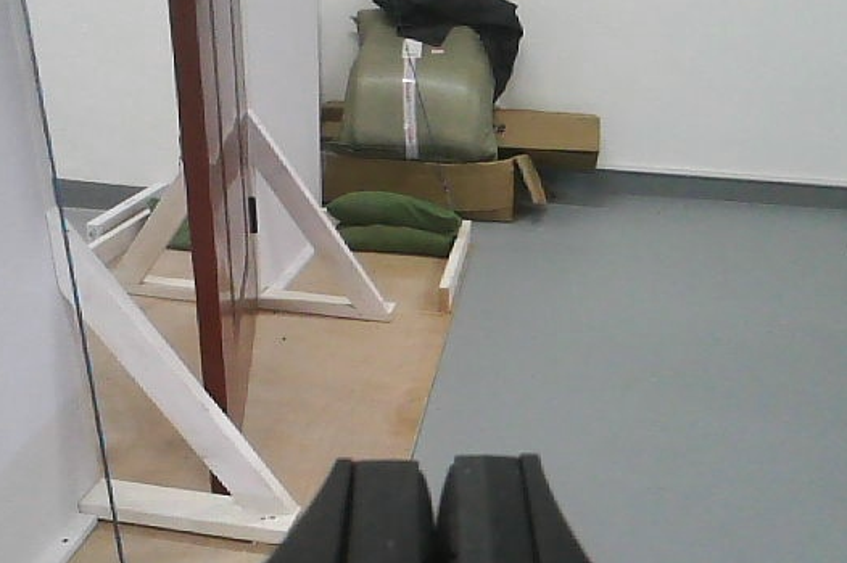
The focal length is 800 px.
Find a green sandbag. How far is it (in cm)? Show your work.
Position in the image: (366, 208)
Edge pixels: (329, 205), (457, 216)
Span in the image = √((457 - 329)² + (216 - 205)²) = 128 px
Actual span ≈ 44.7 cm
Distance from the camera = focal length · actual span / span in the image = 800 · 44.7 / 128 = 279.4 cm
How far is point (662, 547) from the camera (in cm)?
147.8
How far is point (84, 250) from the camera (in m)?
1.29
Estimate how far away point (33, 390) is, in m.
1.27
